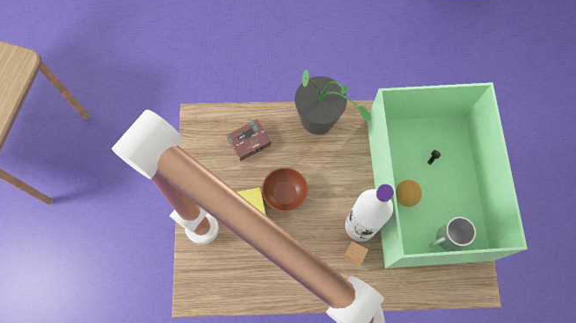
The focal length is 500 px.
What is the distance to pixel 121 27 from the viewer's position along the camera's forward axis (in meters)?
2.239

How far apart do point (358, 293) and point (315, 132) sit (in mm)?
621

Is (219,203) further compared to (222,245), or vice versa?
(222,245)

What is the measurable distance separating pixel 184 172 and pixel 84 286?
148.7cm

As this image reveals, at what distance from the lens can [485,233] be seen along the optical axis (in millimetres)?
1186

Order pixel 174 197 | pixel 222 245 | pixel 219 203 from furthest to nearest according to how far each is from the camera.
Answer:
pixel 222 245 → pixel 174 197 → pixel 219 203

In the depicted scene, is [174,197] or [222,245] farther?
[222,245]

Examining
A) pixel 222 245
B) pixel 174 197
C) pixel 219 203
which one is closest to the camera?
pixel 219 203

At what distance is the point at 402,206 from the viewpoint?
120.6 cm

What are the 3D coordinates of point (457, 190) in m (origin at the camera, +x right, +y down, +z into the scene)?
(0.418, 0.071, 1.221)

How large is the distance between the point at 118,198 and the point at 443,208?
4.280ft

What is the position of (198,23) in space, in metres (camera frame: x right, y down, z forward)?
(-0.398, -0.611, 2.250)

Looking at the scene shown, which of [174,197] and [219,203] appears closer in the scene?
[219,203]

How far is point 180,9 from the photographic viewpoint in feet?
7.460

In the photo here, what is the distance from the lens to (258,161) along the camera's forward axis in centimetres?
124.4

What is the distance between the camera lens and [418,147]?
4.125 feet

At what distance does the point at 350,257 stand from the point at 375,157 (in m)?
0.251

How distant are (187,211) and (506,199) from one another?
67.9 centimetres

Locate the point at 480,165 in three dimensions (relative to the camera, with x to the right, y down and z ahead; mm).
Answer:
(467, 11, 1207)

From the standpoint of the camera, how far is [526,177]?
2.028m

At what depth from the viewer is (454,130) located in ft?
4.180

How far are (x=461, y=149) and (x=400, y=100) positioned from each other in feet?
0.723

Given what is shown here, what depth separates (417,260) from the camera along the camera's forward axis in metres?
1.055
